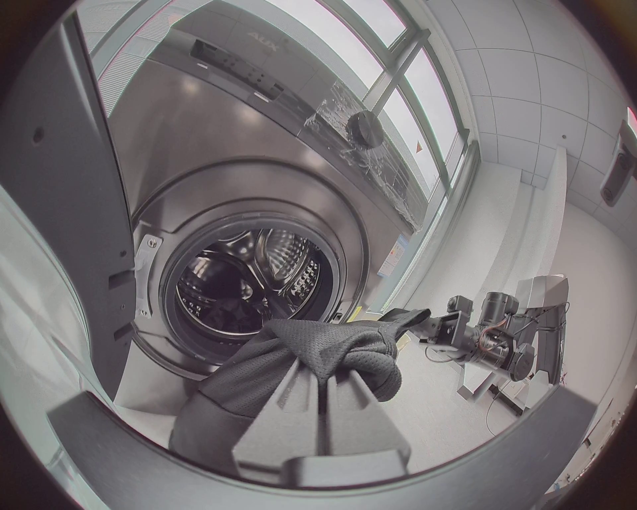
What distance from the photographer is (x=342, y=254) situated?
31.9 centimetres

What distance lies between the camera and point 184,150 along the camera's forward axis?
0.13 meters

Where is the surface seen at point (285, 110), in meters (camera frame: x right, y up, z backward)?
(-0.038, 0.166, -0.160)

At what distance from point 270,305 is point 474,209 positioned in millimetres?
2602

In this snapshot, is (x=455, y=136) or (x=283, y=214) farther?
(x=455, y=136)

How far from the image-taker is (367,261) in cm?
35.4

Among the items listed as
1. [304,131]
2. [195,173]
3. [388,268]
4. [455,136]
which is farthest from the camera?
[455,136]

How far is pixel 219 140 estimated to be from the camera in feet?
0.48

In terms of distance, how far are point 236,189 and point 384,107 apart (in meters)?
1.41

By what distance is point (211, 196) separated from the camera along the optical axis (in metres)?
0.18

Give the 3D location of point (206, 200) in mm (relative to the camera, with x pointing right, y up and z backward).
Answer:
(-132, 63, -176)

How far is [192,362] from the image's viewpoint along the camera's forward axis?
0.835 ft

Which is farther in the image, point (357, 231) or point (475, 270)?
point (475, 270)

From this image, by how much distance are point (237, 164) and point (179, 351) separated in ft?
1.06

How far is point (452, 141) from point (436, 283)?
6.101ft

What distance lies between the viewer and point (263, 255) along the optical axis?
548 millimetres

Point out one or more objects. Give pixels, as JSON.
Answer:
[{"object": "windows", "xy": [434, 107]}]

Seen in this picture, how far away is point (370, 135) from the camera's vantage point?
213 mm
